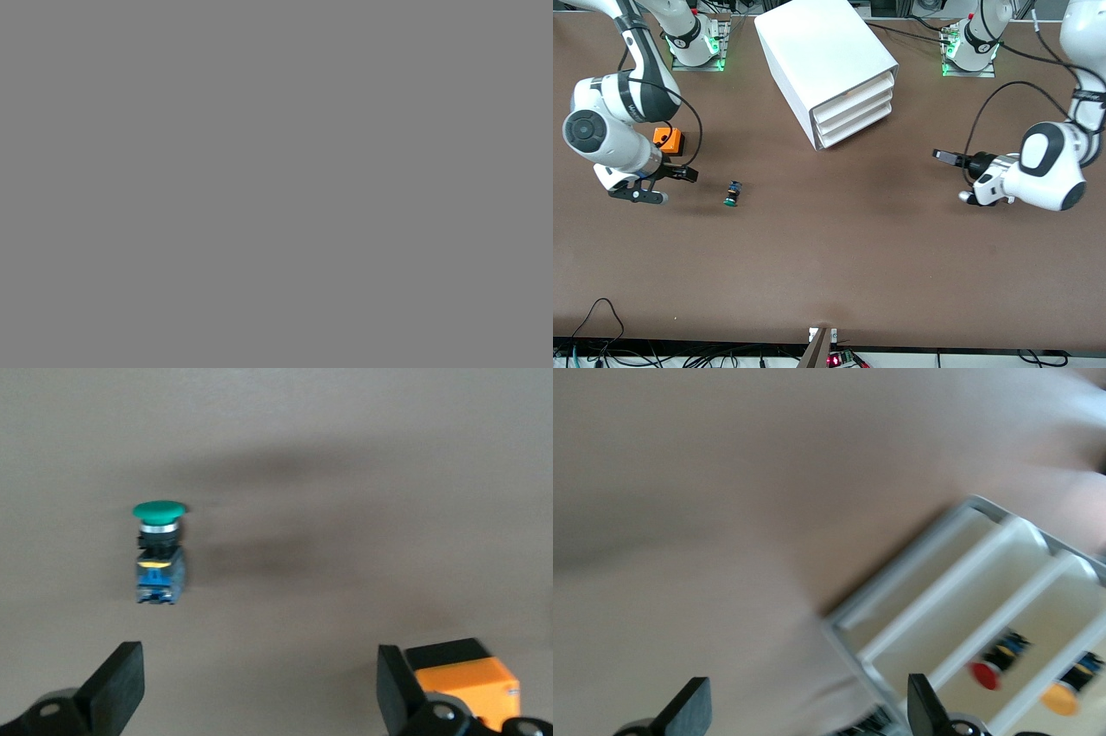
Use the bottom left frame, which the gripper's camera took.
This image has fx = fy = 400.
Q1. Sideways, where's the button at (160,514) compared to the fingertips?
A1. The off-center distance of the button at (160,514) from the gripper centerline is 8.7cm to the left.

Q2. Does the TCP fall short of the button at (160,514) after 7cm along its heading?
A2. yes

